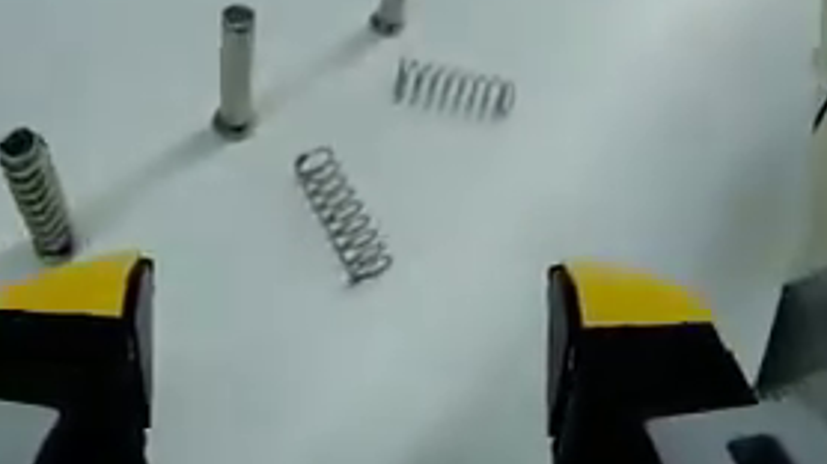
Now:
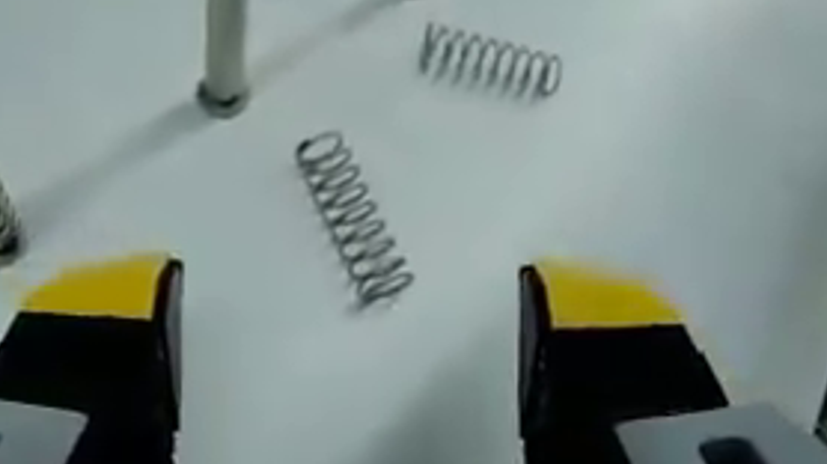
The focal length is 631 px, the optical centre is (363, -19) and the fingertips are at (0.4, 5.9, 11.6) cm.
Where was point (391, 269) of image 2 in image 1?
[375, 254]
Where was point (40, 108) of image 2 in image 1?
[78, 135]
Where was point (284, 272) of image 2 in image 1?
[286, 263]
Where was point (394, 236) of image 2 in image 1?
[375, 227]
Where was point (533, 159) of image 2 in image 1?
[493, 167]
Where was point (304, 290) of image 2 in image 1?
[303, 276]
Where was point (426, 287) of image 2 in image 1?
[402, 267]
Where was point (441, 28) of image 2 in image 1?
[412, 62]
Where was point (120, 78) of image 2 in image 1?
[136, 112]
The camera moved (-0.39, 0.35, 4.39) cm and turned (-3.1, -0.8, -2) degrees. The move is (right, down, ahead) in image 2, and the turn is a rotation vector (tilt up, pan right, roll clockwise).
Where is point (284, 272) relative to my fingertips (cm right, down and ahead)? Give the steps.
In image 1: (286, 263)
Lens distortion: significant, but it mostly cancels in the depth
Without the rotation = (286, 263) rotated by (3.1, 0.8, 2) degrees = (288, 220)
Disparity in y = 220 - 272 = -52 px
Pixels from centre = 220 - (-19) = 239 px
Depth = (focal length × move down - pixels from centre × move ahead) / disparity = (631 × 0.35 - 239 × 4.39) / (-52) = (220.85 - 1049.21) / (-52) = -828.36 / (-52) = 15.9 cm
Right of the camera ≈ -2.2 cm
Down from the camera ≈ 8.0 cm
Offset = (right, down, depth) - fingertips = (-2.2, 8.0, 15.9) - (0.4, 5.9, 11.6) = (-2.6, 2.1, 4.3) cm
Between the fingers? no
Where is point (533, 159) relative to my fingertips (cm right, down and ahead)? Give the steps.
In image 1: (493, 167)
Lens distortion: small
Without the rotation = (493, 167) rotated by (3.1, 0.8, 2) degrees = (494, 135)
Disparity in x = 494 - 533 = -39 px
Pixels from centre = 494 - 363 = 131 px
Depth = (focal length × move right - pixels from centre × move ahead) / disparity = (631 × (-0.39) - 131 × 4.39) / (-39) = (-246.09 - 575.09) / (-39) = -821.18 / (-39) = 21.1 cm
Right of the camera ≈ 6.0 cm
Down from the camera ≈ 6.3 cm
Offset = (right, down, depth) - fingertips = (6.0, 6.3, 21.1) - (0.4, 5.9, 11.6) = (5.6, 0.4, 9.5) cm
Between the fingers? no
